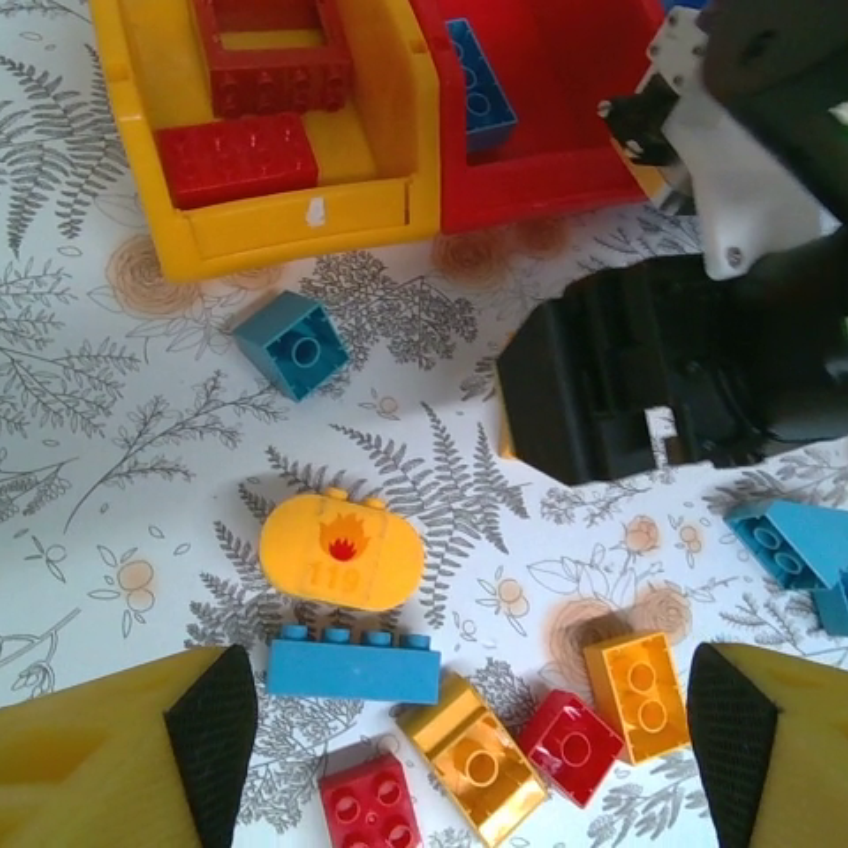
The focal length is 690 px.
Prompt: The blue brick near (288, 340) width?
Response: About 1.4in across.

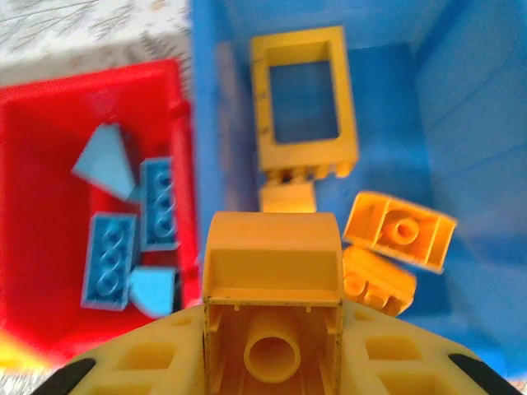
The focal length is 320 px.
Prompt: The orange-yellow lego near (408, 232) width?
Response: About 1.3in across.

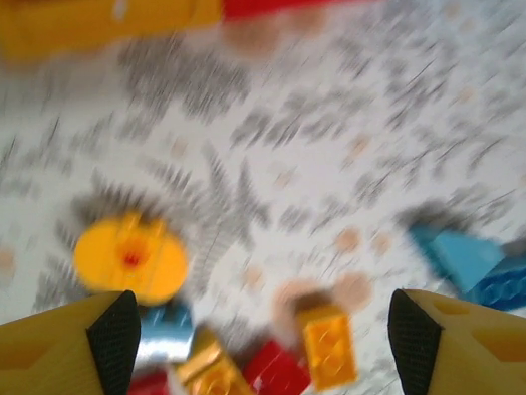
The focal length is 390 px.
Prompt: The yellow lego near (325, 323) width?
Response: About 1.3in across.

